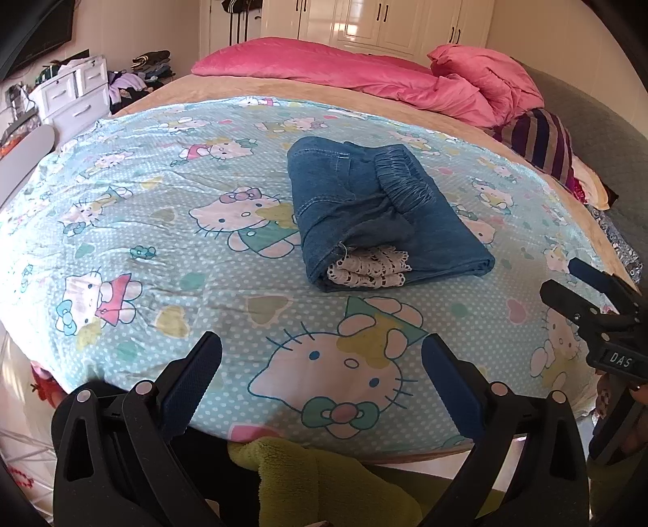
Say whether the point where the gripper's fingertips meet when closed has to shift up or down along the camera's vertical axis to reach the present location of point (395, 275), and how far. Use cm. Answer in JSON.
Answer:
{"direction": "up", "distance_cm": 2.8}

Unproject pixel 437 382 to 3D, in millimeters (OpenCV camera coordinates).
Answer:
(50, 49, 90)

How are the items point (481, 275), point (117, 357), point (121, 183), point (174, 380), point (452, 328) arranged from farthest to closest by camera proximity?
point (121, 183), point (481, 275), point (452, 328), point (117, 357), point (174, 380)

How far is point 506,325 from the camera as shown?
0.585 feet

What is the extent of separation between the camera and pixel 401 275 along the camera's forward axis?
191 mm

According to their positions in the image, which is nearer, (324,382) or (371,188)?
(324,382)

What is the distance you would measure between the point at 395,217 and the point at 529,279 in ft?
0.648

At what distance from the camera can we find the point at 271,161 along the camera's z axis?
0.311 meters

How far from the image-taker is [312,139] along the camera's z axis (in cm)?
26.5

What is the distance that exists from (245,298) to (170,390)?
11.3cm

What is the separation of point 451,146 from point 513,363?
1.573 ft

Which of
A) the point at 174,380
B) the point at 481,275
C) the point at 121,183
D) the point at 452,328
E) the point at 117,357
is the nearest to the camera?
the point at 174,380

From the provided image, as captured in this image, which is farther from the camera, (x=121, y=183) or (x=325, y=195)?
(x=121, y=183)

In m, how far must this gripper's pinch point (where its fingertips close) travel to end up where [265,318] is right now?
0.055

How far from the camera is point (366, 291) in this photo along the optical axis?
0.193 metres

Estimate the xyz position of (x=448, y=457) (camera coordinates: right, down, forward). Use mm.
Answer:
(94, 140, 126)

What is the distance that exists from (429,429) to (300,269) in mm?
160

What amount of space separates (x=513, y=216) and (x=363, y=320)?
34.0 cm

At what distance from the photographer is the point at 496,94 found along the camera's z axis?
654 millimetres

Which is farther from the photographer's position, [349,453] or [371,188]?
[371,188]

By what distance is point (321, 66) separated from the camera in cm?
72.2

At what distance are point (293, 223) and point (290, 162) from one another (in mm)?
68

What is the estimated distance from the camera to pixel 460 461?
0.405 feet

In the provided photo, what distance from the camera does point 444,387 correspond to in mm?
83

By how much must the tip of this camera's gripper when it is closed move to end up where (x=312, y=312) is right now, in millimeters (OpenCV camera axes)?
(-6, -3, 45)

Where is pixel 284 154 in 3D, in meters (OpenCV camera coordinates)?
(-0.053, -0.162, 0.327)

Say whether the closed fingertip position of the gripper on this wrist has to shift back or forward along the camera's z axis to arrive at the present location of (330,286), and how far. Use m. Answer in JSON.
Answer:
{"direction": "forward", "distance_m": 0.056}
